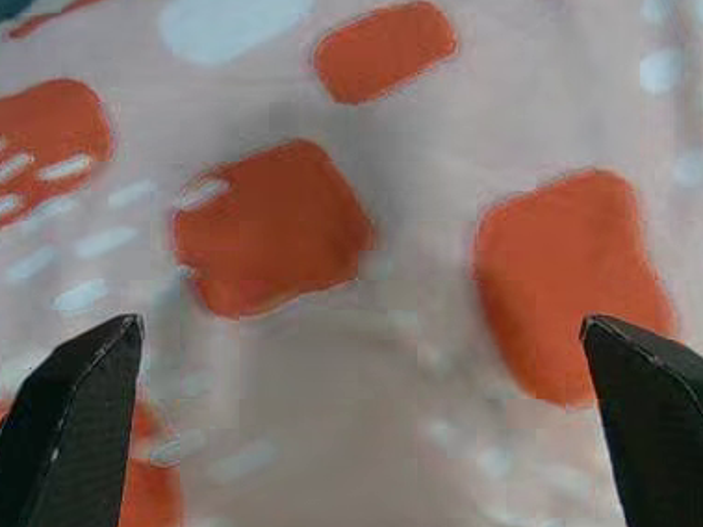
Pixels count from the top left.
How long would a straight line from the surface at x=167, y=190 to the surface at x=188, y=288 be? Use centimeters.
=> ~2.6 cm
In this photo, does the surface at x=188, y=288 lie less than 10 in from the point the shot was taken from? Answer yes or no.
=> yes
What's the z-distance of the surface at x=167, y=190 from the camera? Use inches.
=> ~7.0 in
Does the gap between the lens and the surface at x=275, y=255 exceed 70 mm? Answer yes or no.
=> yes
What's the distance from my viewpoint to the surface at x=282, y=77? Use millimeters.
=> ~187 mm
